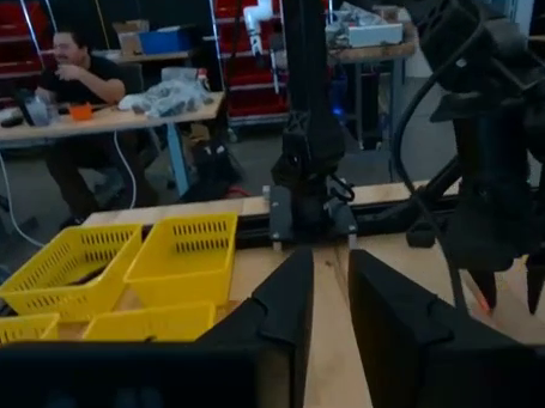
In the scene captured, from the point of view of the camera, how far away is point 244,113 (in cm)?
376.1

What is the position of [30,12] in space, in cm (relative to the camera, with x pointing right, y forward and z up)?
(-222.4, 372.1, 177.1)

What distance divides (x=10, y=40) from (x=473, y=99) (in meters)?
4.499

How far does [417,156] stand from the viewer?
308.4 cm

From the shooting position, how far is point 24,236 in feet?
8.421

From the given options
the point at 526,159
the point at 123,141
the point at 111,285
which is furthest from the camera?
the point at 123,141

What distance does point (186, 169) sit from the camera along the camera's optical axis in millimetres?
2380

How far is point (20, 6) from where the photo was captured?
12.143 feet

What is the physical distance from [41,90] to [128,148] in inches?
20.10

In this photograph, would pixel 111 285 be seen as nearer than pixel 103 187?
Yes

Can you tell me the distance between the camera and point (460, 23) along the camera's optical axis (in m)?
0.309

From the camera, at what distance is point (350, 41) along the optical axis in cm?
211.6

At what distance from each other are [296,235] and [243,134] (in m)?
3.588

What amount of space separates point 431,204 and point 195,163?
2528mm

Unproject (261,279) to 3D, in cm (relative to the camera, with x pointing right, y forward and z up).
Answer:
(-1.3, 49.5, -9.5)

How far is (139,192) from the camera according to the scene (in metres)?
2.381

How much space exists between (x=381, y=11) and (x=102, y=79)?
1.791m

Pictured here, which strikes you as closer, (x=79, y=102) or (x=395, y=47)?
(x=395, y=47)

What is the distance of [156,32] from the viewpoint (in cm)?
351.5

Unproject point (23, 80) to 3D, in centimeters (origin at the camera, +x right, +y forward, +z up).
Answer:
(-225.4, 366.9, 112.2)

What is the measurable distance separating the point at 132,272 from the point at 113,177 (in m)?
2.659

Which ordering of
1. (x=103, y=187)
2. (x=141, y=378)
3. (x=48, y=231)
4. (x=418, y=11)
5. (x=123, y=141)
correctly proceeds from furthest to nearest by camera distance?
(x=103, y=187)
(x=48, y=231)
(x=123, y=141)
(x=418, y=11)
(x=141, y=378)

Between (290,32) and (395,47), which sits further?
(395,47)
